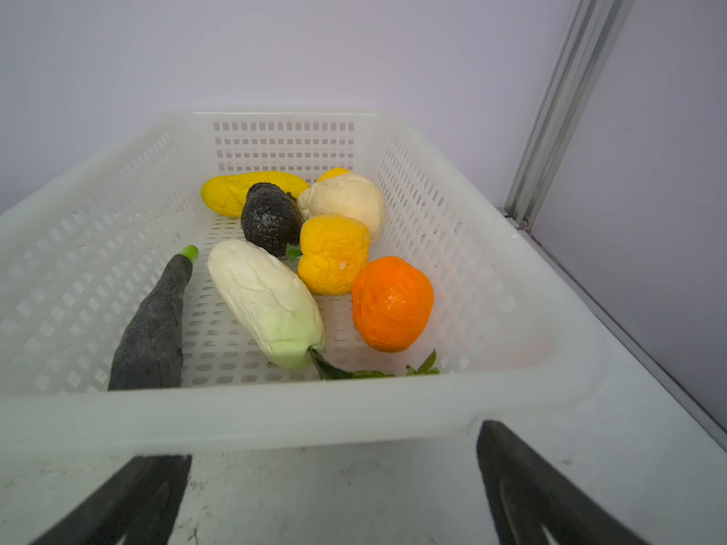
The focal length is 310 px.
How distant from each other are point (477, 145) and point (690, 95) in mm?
188

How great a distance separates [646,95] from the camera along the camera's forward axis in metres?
0.316

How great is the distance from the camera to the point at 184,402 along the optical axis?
0.086 meters

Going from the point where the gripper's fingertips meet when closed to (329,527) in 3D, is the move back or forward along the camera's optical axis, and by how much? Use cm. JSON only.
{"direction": "forward", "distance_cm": 5.9}

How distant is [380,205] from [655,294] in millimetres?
265

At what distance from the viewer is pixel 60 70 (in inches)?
11.12

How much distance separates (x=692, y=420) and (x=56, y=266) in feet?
1.311

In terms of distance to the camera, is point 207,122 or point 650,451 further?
point 207,122

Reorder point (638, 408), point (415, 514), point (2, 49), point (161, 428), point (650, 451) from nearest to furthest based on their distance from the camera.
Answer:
point (161, 428), point (415, 514), point (650, 451), point (638, 408), point (2, 49)

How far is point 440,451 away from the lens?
0.191 m

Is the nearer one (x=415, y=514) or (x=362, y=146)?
(x=415, y=514)

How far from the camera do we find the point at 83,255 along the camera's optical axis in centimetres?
16.8

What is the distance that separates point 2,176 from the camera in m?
0.326

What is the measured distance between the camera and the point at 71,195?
16.1cm

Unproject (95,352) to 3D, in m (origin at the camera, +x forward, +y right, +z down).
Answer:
(0.170, -0.163, 0.045)

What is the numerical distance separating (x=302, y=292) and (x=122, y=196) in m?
0.152

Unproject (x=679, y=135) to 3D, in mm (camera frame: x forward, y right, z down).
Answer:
(291, 268, -111)

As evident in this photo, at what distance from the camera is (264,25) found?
301 mm

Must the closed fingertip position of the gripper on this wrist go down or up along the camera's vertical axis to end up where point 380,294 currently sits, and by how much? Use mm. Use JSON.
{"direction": "up", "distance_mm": 35}

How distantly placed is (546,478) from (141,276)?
26.0 centimetres

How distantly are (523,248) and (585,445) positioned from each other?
0.437 ft

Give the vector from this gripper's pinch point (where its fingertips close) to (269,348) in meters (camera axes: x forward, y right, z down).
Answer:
(0.088, -0.047, -0.005)

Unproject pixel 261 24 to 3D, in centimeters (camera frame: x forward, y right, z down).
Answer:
(30.0, -10.6, -24.2)

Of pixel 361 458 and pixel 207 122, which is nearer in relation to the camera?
pixel 361 458

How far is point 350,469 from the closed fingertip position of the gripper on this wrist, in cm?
9.7

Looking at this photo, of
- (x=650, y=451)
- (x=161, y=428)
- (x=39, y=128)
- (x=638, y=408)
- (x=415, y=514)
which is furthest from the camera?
(x=39, y=128)

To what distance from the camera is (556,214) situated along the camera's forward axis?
0.423m
